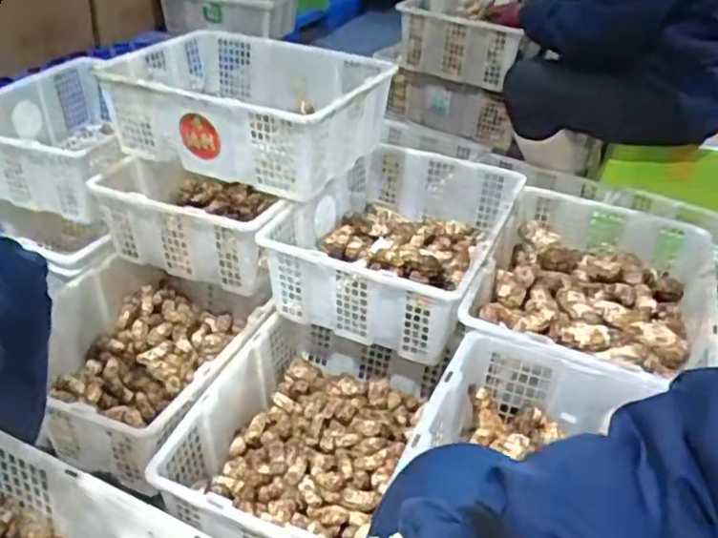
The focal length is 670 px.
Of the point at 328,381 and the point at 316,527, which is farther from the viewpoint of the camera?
the point at 328,381

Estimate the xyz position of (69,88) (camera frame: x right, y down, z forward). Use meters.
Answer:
(-0.612, -0.382, 1.408)

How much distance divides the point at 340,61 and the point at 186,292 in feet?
1.719

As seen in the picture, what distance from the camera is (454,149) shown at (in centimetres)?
165.5

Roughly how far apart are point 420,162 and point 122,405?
69.3cm

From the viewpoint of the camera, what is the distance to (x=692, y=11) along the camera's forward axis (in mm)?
1189

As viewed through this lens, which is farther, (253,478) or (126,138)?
(126,138)

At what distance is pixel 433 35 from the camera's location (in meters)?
1.369

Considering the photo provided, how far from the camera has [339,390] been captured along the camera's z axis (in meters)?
1.148

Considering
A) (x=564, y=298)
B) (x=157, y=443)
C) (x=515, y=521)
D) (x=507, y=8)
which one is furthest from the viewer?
(x=507, y=8)

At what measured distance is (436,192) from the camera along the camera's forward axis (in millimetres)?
1346

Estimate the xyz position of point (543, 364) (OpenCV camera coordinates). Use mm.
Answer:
(247, 128, 892)

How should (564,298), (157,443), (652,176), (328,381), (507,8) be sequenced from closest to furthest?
(157,443) < (564,298) < (328,381) < (507,8) < (652,176)

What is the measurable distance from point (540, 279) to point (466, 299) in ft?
0.700

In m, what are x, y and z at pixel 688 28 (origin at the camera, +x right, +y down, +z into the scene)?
(0.596, -0.436, 1.205)

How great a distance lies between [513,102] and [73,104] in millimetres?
962

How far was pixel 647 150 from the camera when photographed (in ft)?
5.036

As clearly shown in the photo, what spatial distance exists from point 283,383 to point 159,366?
0.221 meters

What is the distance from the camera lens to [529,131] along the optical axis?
159.1cm

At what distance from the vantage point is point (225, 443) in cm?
101.1

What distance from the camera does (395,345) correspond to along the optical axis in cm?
104.9

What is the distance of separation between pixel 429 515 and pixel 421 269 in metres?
0.751
